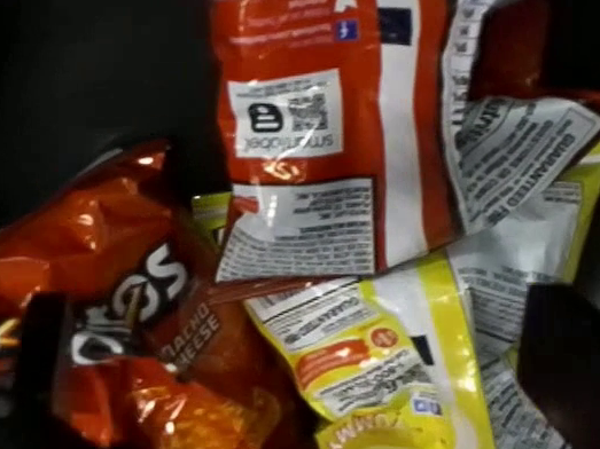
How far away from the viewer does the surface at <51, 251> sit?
Roughly 238 millimetres.
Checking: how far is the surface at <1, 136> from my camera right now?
It's about 258 millimetres away.
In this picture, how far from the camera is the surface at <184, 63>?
The depth is 263 millimetres.
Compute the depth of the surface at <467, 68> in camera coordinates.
The depth is 215 millimetres.
